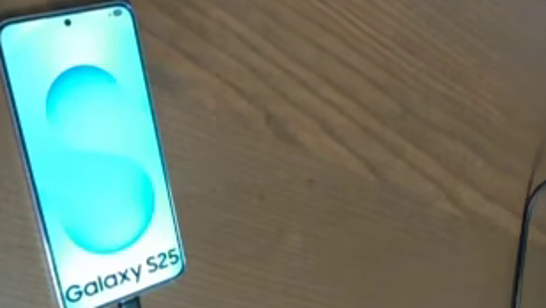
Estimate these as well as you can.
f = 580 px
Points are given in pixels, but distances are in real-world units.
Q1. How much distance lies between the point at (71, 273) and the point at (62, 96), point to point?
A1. 8.6 cm.

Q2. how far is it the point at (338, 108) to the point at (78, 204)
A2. 18.4 cm.

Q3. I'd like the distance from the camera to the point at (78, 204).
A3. 26.9 cm.

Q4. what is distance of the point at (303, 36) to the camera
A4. 36.1 cm.

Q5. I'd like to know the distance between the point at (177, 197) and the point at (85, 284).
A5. 6.9 cm.

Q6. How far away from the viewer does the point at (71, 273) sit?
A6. 26.8 cm.

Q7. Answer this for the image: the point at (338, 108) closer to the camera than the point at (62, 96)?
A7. No.

